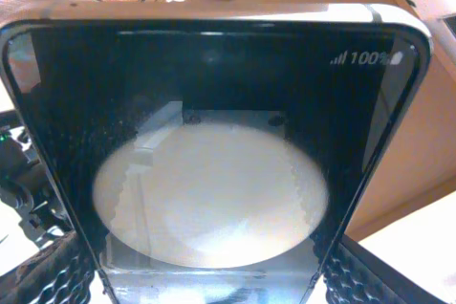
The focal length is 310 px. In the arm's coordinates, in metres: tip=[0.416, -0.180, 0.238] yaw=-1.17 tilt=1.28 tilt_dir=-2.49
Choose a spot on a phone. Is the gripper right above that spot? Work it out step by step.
Phone: pixel (214, 147)
Going straight down, the gripper lands at: (211, 247)
Offset right in the image ~ 0.023 m
Offset up in the image ~ 0.025 m
Image right, in the arm's axes = (cos(yaw), sin(yaw)) = (cos(-1.17), sin(-1.17)) = (0.390, -0.921)
Image up, in the arm's axes = (-sin(yaw), cos(yaw)) = (0.921, 0.390)
Move = offset right * image right + offset up * image up = 0.023 * (0.390, -0.921) + 0.025 * (0.921, 0.390) = (0.032, -0.011) m
Target = tip + move = (0.416, -0.180) + (0.032, -0.011) = (0.448, -0.191) m
Distance to move = sqrt(0.032**2 + (-0.011)**2) = 0.034 m
Lined up (within 0.02 m)? 0.034 >= 0.02, so no
